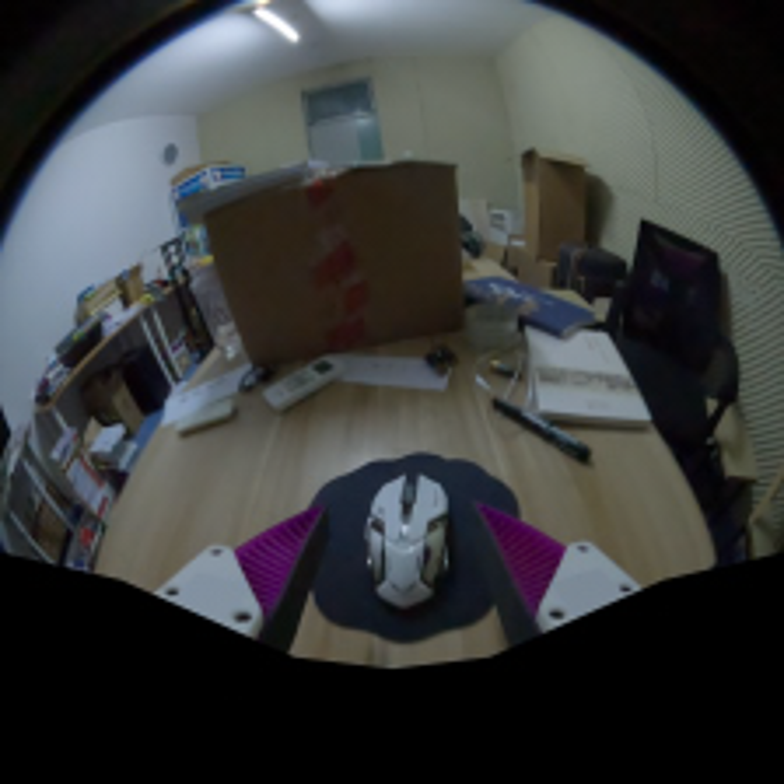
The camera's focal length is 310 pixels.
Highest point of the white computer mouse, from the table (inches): 2
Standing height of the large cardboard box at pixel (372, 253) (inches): 12
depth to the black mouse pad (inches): 9
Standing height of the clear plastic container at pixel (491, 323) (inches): 2
